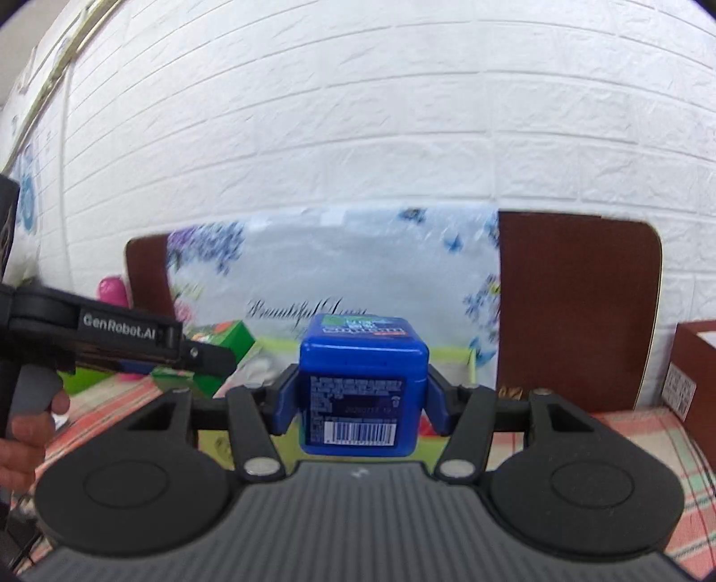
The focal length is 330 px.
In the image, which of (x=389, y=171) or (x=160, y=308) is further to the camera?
(x=160, y=308)

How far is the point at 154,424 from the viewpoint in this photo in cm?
7.1

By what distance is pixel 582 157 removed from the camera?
0.292 m

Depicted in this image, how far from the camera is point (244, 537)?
0.038 metres

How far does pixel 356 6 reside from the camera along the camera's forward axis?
0.318 metres

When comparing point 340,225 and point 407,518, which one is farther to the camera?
point 340,225

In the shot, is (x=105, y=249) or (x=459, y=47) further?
(x=105, y=249)

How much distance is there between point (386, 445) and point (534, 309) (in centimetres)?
28.2

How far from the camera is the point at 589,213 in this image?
30.5cm

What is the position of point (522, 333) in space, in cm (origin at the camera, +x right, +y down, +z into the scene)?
(18.3, 4.7, 34.0)

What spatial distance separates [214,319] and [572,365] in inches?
19.42

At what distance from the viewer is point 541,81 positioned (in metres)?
0.284

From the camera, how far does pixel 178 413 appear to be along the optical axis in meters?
0.072

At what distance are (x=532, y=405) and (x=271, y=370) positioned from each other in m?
0.382

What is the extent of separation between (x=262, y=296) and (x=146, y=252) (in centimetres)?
27.3

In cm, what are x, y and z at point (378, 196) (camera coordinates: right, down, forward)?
(2.2, -11.1, 37.9)

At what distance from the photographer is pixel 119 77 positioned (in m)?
0.466

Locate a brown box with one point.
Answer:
(692, 372)
